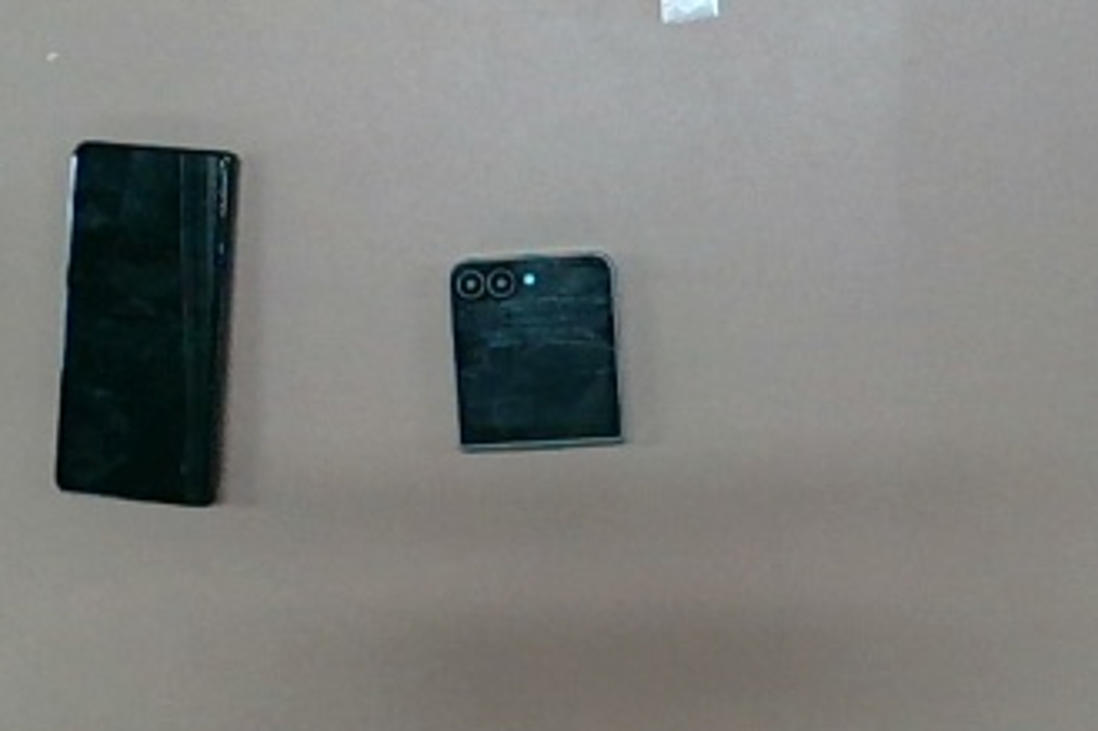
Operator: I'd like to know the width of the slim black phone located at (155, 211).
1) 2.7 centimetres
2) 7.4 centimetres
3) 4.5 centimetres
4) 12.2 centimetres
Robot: 2) 7.4 centimetres
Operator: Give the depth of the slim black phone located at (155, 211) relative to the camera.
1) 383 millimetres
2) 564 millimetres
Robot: 2) 564 millimetres
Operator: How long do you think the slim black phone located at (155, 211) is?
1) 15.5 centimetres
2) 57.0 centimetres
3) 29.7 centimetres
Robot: 1) 15.5 centimetres
